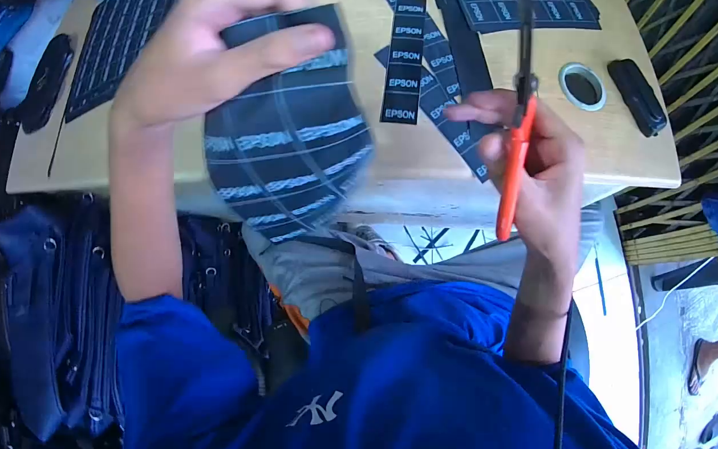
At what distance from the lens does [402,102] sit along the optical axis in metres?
0.369

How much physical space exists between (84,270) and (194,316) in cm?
38.9

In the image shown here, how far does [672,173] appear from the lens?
314 mm

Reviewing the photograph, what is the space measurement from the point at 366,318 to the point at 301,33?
418 mm

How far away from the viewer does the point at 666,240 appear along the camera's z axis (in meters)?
0.710

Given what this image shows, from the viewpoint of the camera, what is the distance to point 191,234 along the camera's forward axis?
2.660 feet

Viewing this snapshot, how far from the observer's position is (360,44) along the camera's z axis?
382 mm

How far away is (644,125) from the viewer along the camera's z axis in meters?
0.312

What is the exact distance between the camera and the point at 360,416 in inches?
8.83

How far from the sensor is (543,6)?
0.363m

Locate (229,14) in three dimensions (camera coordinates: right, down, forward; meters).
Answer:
(-0.063, -0.101, 0.139)

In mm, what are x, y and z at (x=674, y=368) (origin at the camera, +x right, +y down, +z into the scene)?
(1231, 584, 858)

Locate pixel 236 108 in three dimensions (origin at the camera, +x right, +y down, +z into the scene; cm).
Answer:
(-6.8, -6.3, 17.6)

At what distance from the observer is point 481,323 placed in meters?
0.477
